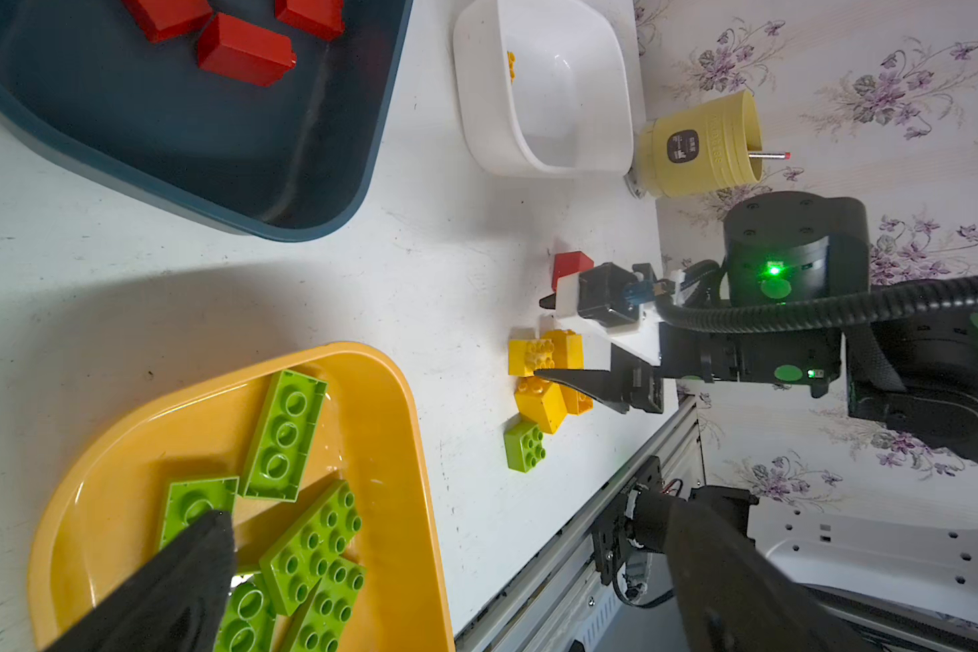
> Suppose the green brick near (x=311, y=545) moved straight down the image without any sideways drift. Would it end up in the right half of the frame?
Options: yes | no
no
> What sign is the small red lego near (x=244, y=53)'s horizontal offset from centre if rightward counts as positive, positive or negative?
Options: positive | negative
negative
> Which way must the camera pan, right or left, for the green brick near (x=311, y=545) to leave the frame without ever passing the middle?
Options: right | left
right
